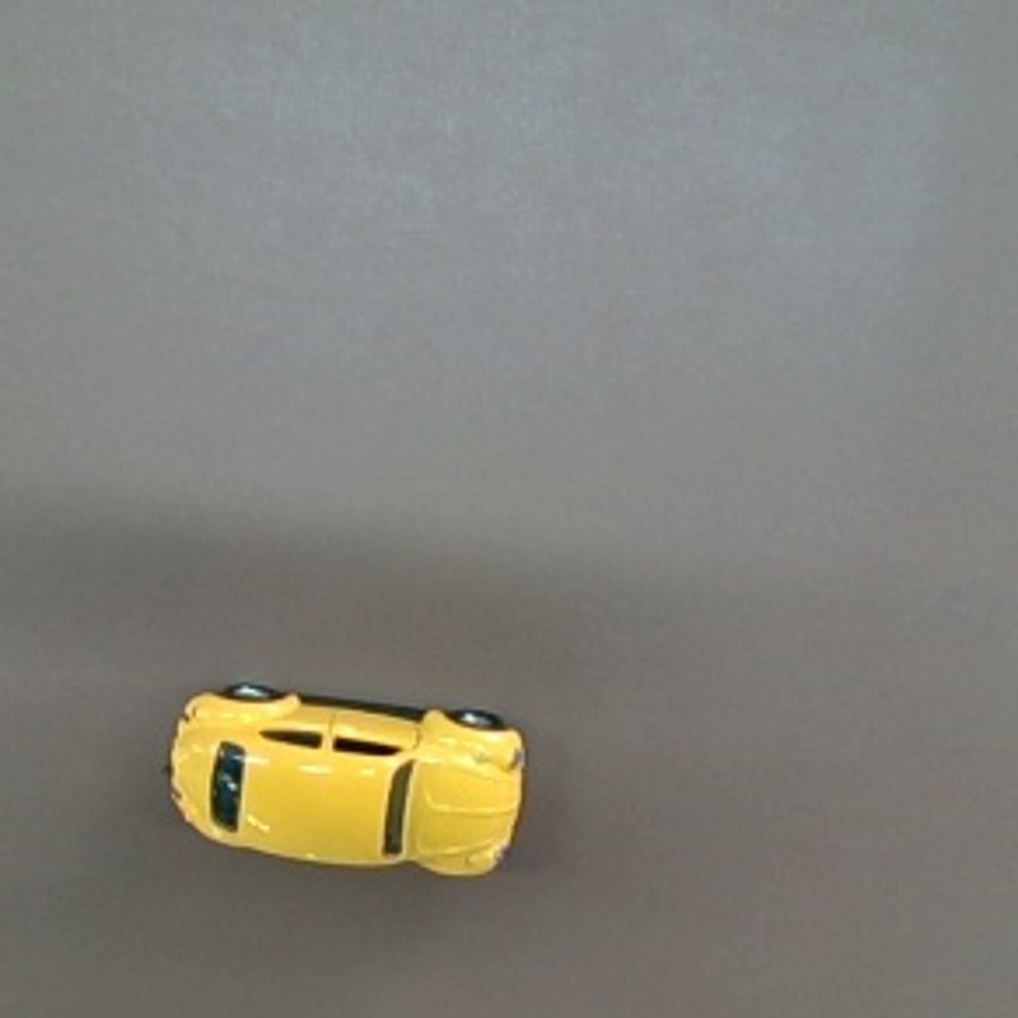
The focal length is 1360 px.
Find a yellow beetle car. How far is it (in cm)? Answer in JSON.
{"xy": [334, 781], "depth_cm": 38.4}
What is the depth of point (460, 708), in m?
0.42
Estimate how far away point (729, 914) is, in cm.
43.2
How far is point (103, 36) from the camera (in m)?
0.38
